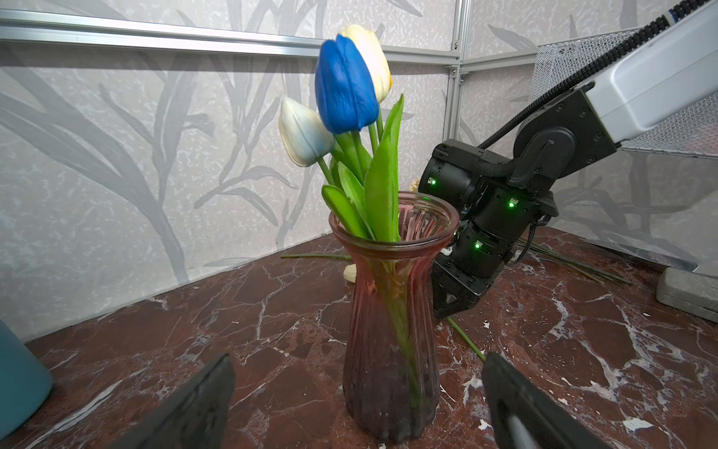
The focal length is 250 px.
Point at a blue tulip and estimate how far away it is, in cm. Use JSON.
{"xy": [347, 105], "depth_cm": 12.0}
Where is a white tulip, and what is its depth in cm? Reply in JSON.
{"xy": [307, 139], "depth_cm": 17.1}
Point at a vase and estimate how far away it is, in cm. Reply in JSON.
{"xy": [390, 384], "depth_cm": 22.1}
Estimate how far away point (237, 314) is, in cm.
41.1
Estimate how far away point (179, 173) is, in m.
0.466
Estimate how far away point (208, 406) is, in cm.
7.9
